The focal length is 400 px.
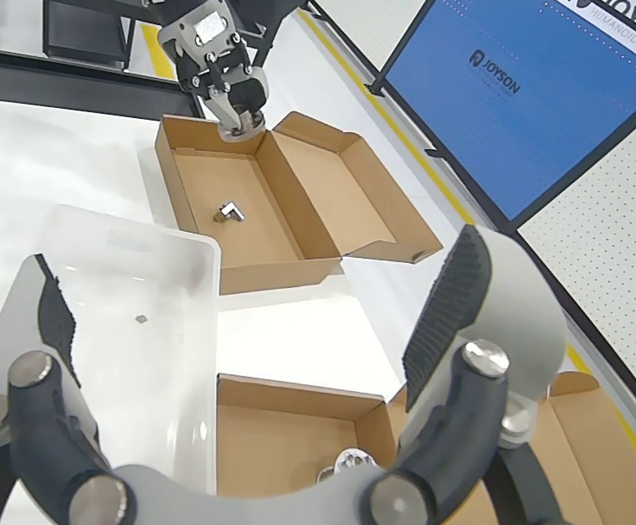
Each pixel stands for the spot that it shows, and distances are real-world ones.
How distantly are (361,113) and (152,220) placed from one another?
1.76m

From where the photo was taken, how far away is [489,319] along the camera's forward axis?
0.08m

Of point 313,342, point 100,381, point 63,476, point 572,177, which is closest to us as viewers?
point 63,476

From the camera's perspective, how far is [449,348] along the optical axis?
0.09 meters

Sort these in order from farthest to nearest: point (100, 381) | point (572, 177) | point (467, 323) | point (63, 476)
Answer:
point (572, 177) → point (100, 381) → point (467, 323) → point (63, 476)

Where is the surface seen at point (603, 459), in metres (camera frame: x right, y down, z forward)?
(0.298, 0.205, 0.459)

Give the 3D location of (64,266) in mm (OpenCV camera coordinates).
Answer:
(-299, 10, 443)

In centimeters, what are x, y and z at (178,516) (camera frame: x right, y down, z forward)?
(-2.0, 3.6, 5.9)

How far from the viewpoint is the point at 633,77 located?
4.903 feet

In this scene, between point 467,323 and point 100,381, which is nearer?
point 467,323

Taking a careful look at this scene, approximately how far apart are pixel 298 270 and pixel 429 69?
194.9cm

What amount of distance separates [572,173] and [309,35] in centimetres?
171.6

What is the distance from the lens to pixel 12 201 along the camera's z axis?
448 mm

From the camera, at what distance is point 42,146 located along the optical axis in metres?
0.51

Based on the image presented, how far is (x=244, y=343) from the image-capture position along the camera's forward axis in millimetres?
509

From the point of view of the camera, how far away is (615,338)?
161.5 cm

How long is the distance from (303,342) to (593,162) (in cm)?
159.9

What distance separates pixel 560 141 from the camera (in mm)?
1699

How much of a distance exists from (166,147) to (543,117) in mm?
1734

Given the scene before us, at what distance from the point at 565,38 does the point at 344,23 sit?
1.32 m

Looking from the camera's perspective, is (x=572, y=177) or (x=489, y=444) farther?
(x=572, y=177)

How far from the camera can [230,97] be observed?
41.3 cm

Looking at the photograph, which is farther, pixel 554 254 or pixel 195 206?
pixel 554 254
